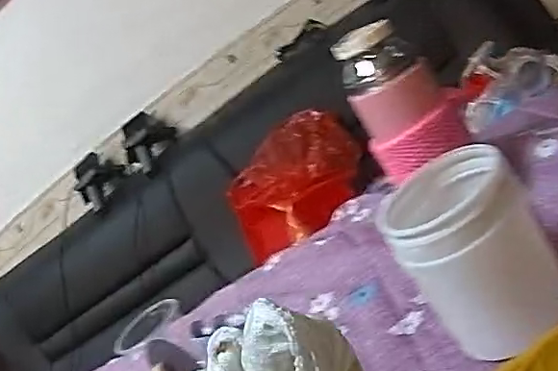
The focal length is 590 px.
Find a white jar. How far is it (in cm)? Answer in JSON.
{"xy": [462, 231], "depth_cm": 30.1}
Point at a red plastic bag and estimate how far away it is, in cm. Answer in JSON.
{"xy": [302, 170], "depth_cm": 123.5}
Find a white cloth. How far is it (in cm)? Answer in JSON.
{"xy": [286, 348], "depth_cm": 11.0}
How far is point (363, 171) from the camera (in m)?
1.322
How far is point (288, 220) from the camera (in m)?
1.181
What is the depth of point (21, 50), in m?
1.592
